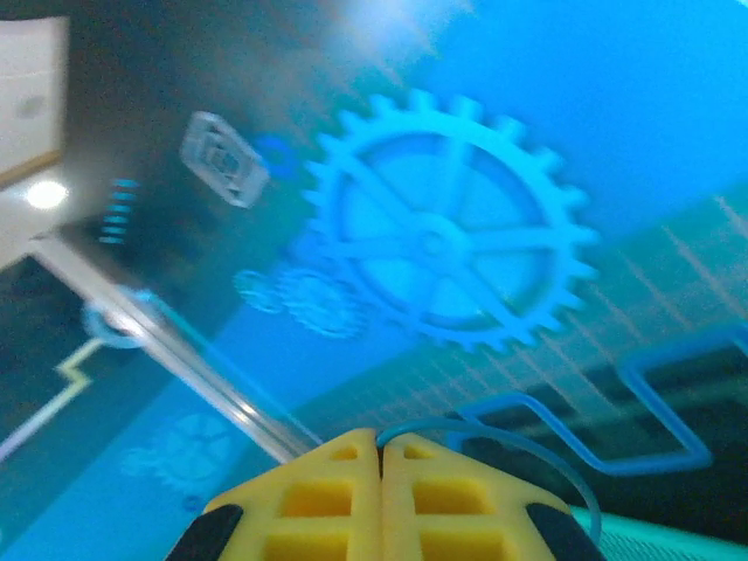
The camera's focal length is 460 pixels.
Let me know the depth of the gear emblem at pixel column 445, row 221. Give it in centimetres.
42.2 cm
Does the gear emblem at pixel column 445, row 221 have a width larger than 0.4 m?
No
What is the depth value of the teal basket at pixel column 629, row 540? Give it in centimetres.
50.6 cm
